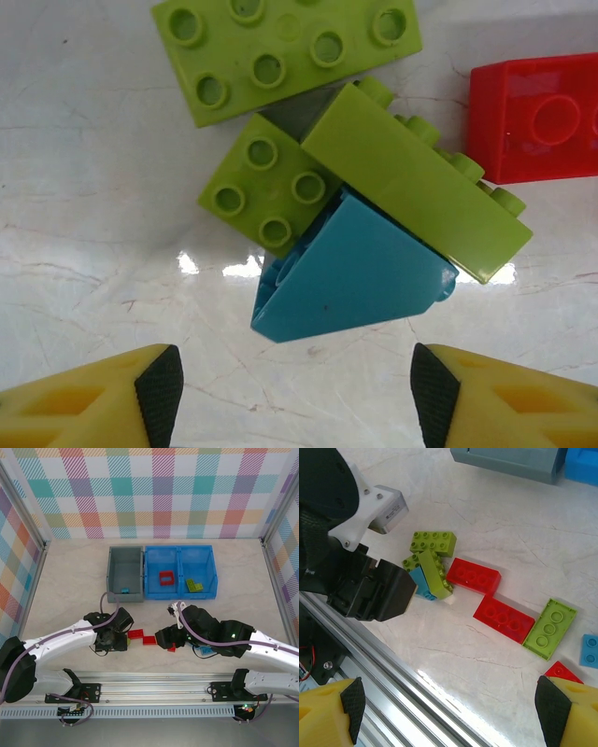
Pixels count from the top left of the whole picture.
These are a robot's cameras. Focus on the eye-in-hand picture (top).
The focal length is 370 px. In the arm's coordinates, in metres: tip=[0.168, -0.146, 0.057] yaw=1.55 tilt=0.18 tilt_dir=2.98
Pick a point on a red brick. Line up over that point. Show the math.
Red brick: at (534, 117)
Spot straight below the gripper: (295, 335)
Error right in the picture ≈ 0.063 m
Error up in the picture ≈ 0.060 m
Picture right, in the arm's axes = (cos(yaw), sin(yaw)) = (cos(1.55), sin(1.55)) = (0.021, 1.000)
Picture up, in the arm's axes = (-sin(yaw), cos(yaw)) = (-1.000, 0.021)
Move = error right × picture right + error up × picture up = 0.063 × (0.021, 1.000) + 0.060 × (-1.000, 0.021) = (-0.059, 0.064) m
Target = tip + move = (0.168, -0.146) + (-0.059, 0.064) = (0.109, -0.082) m
Distance to move = √((-0.059)² + 0.064²) = 0.087 m
Already lined up (within 0.02 m)? 0.087 ≥ 0.02, so no
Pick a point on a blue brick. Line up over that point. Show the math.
Blue brick: at (350, 270)
Spot straight below the gripper: (295, 335)
Error right in the picture ≈ 0.015 m
Error up in the picture ≈ 0.020 m
Picture right, in the arm's axes = (cos(yaw), sin(yaw)) = (cos(1.55), sin(1.55)) = (0.021, 1.000)
Picture up, in the arm's axes = (-sin(yaw), cos(yaw)) = (-1.000, 0.021)
Move = error right × picture right + error up × picture up = 0.015 × (0.021, 1.000) + 0.020 × (-1.000, 0.021) = (-0.020, 0.015) m
Target = tip + move = (0.168, -0.146) + (-0.020, 0.015) = (0.148, -0.131) m
Distance to move = √((-0.020)² + 0.015²) = 0.025 m
Already lined up (within 0.02 m)? 0.025 ≥ 0.02, so no
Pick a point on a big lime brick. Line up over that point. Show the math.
Big lime brick: at (281, 52)
Spot straight below the gripper: (295, 335)
Error right in the picture ≈ -0.004 m
Error up in the picture ≈ 0.076 m
Picture right, in the arm's axes = (cos(yaw), sin(yaw)) = (cos(1.55), sin(1.55)) = (0.021, 1.000)
Picture up, in the arm's axes = (-sin(yaw), cos(yaw)) = (-1.000, 0.021)
Move = error right × picture right + error up × picture up = -0.004 × (0.021, 1.000) + 0.076 × (-1.000, 0.021) = (-0.076, -0.002) m
Target = tip + move = (0.168, -0.146) + (-0.076, -0.002) = (0.092, -0.148) m
Distance to move = √((-0.076)² + (-0.002)²) = 0.076 m
Already lined up (within 0.02 m)? 0.076 ≥ 0.02, so no
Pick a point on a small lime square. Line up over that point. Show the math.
Small lime square: at (268, 182)
Spot straight below the gripper: (295, 335)
Error right in the picture ≈ -0.007 m
Error up in the picture ≈ 0.042 m
Picture right, in the arm's axes = (cos(yaw), sin(yaw)) = (cos(1.55), sin(1.55)) = (0.021, 1.000)
Picture up, in the arm's axes = (-sin(yaw), cos(yaw)) = (-1.000, 0.021)
Move = error right × picture right + error up × picture up = -0.007 × (0.021, 1.000) + 0.042 × (-1.000, 0.021) = (-0.042, -0.006) m
Target = tip + move = (0.168, -0.146) + (-0.042, -0.006) = (0.126, -0.152) m
Distance to move = √((-0.042)² + (-0.006)²) = 0.042 m
Already lined up (within 0.02 m)? 0.042 ≥ 0.02, so no
